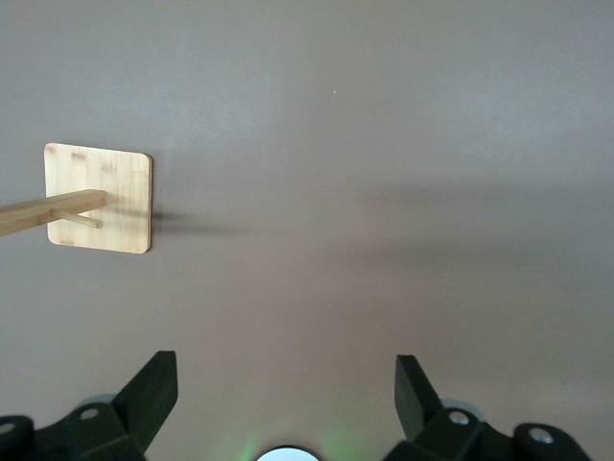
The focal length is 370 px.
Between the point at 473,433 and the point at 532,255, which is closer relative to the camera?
the point at 473,433

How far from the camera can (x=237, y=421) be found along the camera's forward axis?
2.255 feet

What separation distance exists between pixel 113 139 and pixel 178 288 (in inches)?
10.15

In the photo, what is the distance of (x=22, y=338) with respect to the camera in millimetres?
647

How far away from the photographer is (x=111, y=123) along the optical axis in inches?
22.28

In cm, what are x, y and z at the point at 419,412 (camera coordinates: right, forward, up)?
(3.4, 11.6, -5.6)

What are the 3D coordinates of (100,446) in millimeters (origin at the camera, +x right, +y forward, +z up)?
(-51, 89, -51)

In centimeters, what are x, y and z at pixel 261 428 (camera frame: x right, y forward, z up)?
(-9.1, 69.1, -36.3)

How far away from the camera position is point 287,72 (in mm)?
551

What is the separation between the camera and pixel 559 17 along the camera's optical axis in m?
0.536

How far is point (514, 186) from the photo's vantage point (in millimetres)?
591

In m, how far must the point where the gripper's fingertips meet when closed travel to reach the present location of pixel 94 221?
0.360

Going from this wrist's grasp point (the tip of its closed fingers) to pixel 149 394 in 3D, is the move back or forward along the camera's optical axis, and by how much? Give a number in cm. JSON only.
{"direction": "back", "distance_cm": 3.8}

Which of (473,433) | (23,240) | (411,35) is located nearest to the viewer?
(473,433)

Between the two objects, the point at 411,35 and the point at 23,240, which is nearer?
the point at 411,35

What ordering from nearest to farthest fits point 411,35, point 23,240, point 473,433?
point 473,433, point 411,35, point 23,240

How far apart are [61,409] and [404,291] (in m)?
0.660

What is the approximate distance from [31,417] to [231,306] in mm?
438

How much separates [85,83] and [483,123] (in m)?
0.605

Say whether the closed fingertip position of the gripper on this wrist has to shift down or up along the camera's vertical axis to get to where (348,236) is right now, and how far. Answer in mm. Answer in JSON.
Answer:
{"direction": "up", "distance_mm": 59}

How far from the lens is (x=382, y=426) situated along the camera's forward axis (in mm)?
691

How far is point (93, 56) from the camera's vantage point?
0.544 metres

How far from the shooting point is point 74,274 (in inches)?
24.43

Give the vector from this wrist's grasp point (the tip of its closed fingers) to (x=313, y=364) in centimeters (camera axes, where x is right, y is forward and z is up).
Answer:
(1.6, 49.6, -16.9)

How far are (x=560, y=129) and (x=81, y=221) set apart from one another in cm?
68.7

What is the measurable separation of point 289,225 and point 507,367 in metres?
0.467

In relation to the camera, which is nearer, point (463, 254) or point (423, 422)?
point (423, 422)
